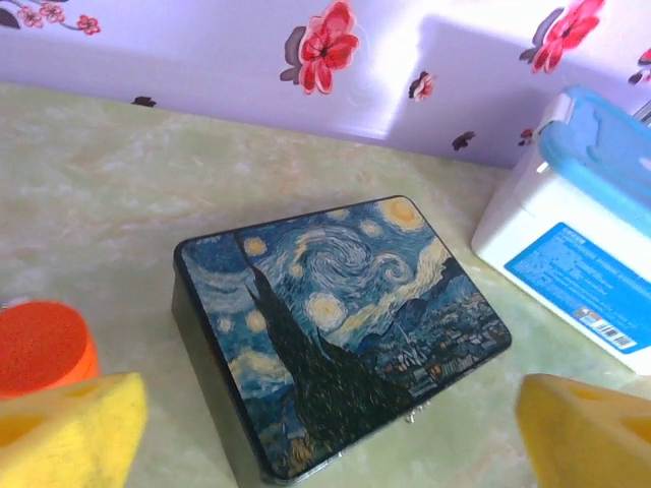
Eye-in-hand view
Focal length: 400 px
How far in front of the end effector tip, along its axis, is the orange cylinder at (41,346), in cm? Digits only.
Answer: 7.8
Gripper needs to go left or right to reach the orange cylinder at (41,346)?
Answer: left
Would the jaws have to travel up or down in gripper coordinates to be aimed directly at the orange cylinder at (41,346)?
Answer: down
